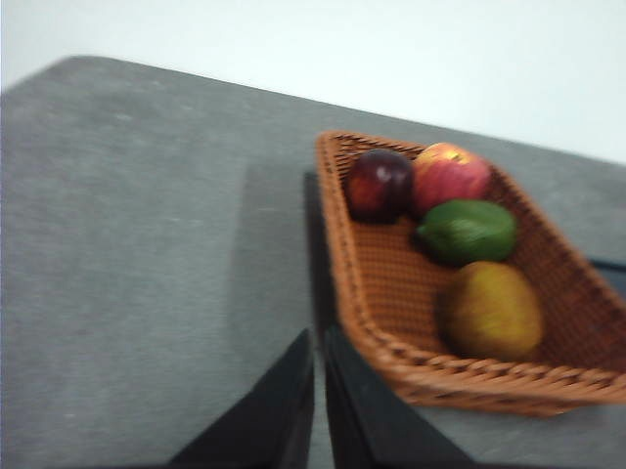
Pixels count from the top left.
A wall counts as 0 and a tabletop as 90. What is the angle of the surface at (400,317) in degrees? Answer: roughly 88 degrees
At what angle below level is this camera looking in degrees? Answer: roughly 33 degrees
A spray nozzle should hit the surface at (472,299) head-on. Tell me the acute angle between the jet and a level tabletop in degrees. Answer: roughly 34 degrees
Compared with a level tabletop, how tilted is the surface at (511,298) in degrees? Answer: roughly 19 degrees
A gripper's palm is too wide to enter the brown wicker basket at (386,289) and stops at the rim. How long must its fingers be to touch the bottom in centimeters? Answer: roughly 5 cm
